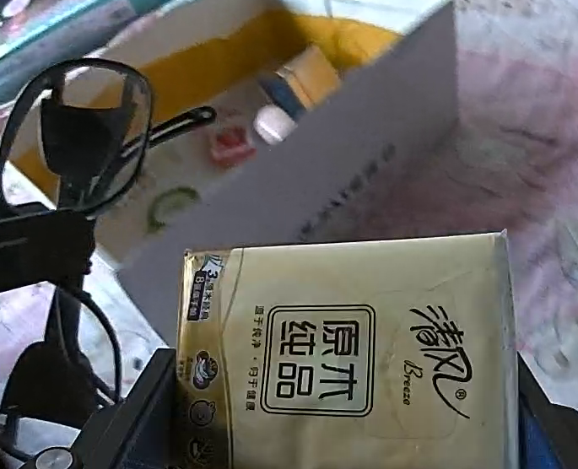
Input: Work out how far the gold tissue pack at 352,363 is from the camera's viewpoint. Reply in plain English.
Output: From where the picture was taken, the gold tissue pack at 352,363 is about 0.098 m away.
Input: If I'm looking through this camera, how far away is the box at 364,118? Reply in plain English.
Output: The z-distance from the camera to the box at 364,118 is 0.320 m.
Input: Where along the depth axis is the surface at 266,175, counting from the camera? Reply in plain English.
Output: From the viewpoint of this photo, the surface at 266,175 is 0.273 m away.
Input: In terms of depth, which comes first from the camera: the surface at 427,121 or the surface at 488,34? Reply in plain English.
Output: Between the surface at 427,121 and the surface at 488,34, the lens is nearest to the surface at 427,121.
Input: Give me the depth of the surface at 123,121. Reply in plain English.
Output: From the viewpoint of this photo, the surface at 123,121 is 0.163 m away.
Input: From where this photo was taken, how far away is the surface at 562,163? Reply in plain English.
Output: Measured from the camera, the surface at 562,163 is 0.372 m away.
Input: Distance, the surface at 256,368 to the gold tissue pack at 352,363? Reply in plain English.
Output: The surface at 256,368 and the gold tissue pack at 352,363 sit about 0.020 m from each other.
